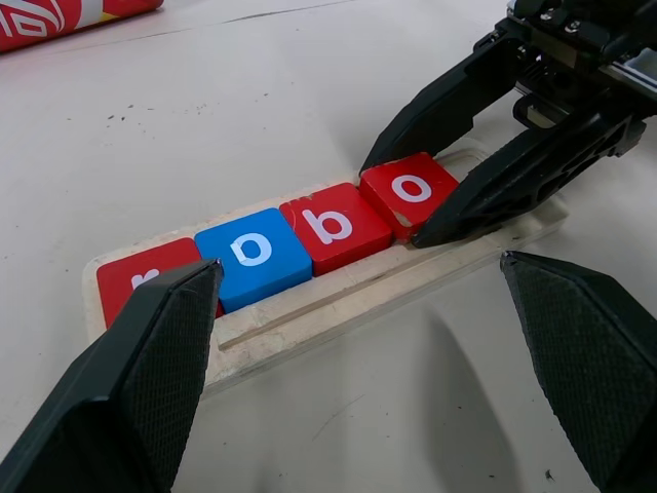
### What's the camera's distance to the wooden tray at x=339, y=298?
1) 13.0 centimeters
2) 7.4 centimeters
1

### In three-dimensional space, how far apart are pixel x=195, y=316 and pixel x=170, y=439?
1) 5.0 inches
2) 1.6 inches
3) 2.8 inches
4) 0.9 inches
4

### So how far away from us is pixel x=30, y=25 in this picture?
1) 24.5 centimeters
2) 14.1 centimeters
1

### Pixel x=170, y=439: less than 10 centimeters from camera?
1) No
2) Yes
2

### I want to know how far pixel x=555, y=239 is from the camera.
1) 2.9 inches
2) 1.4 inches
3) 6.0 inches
3

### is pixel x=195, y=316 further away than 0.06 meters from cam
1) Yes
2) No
1

